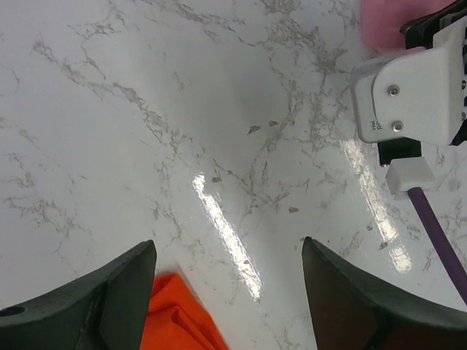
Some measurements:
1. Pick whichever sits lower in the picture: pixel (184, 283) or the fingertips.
Pixel (184, 283).
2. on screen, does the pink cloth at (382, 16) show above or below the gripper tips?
Above.
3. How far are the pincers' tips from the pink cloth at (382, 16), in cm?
About 27.8 centimeters.
